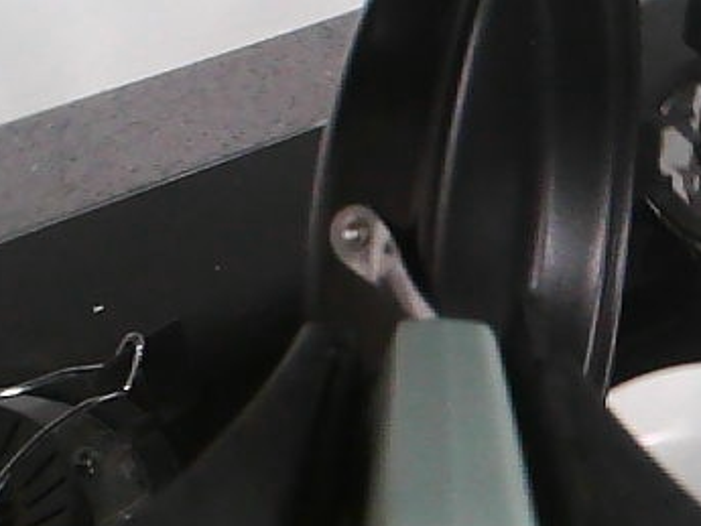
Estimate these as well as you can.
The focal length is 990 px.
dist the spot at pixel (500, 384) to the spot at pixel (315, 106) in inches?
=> 19.3 inches
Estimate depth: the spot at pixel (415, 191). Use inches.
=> 5.8 inches
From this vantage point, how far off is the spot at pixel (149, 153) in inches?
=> 21.9 inches
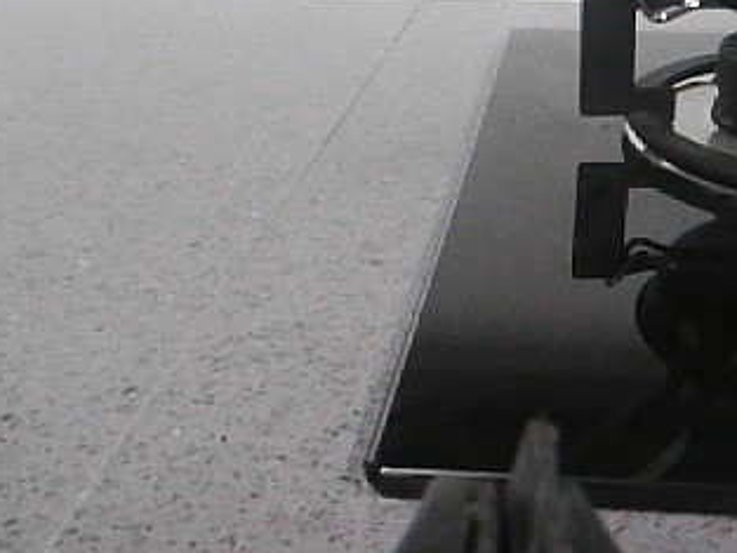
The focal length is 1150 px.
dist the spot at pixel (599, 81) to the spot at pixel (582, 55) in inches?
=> 0.5 inches
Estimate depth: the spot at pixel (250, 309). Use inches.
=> 13.1 inches
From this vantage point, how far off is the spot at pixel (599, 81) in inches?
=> 16.6 inches
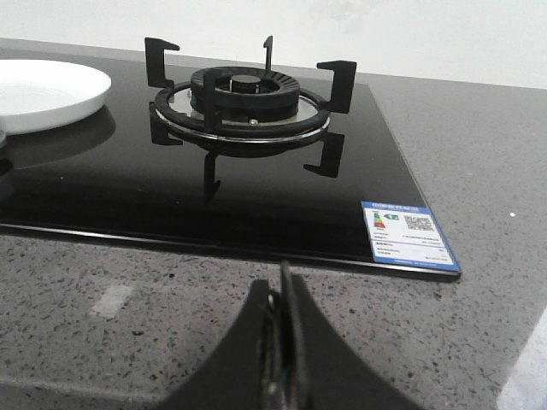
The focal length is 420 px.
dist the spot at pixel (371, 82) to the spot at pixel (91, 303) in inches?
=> 21.3 inches
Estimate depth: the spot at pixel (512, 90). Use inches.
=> 25.5 inches
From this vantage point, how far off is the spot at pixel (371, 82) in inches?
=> 24.9 inches
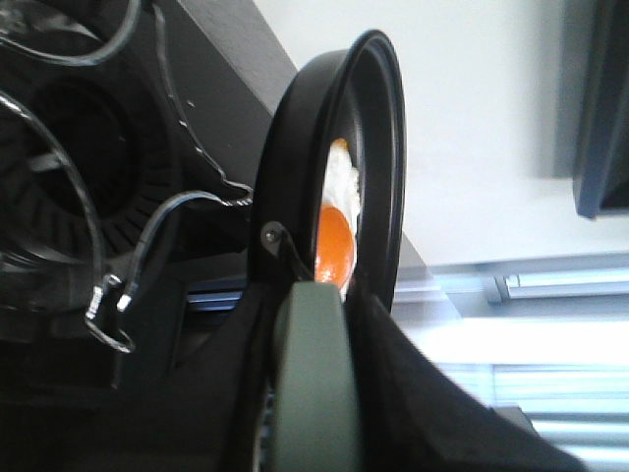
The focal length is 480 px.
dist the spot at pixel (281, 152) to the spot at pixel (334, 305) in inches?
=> 2.8 inches
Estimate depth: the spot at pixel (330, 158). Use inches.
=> 8.8 inches
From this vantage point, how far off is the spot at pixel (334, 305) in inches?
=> 4.0 inches
